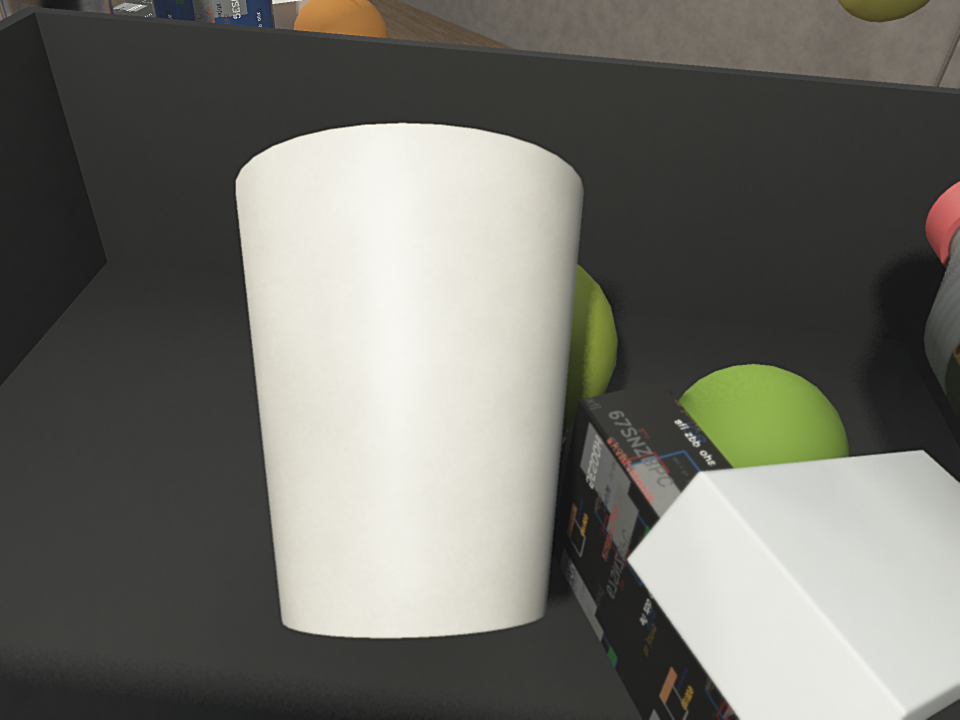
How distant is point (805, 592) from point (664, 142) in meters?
0.236

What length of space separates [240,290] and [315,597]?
0.236 metres

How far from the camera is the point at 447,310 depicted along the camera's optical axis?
16.4cm

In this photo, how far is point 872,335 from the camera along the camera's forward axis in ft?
1.217

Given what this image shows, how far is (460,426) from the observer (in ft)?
0.536

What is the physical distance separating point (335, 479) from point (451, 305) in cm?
4.4

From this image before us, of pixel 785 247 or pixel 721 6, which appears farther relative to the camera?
pixel 721 6

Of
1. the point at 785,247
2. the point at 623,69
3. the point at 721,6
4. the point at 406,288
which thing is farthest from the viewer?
the point at 721,6

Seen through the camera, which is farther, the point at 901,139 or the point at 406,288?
the point at 901,139

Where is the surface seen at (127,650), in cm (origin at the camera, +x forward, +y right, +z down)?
(22.9, -10.4, 8.6)

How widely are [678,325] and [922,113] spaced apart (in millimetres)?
130

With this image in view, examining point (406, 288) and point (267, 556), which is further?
point (267, 556)

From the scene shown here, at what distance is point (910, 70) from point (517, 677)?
2.671m

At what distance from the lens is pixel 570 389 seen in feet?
0.814

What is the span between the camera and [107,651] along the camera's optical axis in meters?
0.228

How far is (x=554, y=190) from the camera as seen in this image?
0.180 meters

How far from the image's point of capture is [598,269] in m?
0.361

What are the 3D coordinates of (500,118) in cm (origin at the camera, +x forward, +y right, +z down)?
(32.0, 0.8, -9.9)

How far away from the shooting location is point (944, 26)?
2.244m

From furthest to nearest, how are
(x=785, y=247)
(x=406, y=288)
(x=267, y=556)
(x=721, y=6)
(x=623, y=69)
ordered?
(x=721, y=6), (x=785, y=247), (x=623, y=69), (x=267, y=556), (x=406, y=288)

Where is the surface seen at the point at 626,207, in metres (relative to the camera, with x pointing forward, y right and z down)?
(0.340, 0.064, -0.067)

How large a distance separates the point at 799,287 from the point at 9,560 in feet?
1.090

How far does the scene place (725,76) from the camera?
0.301 m
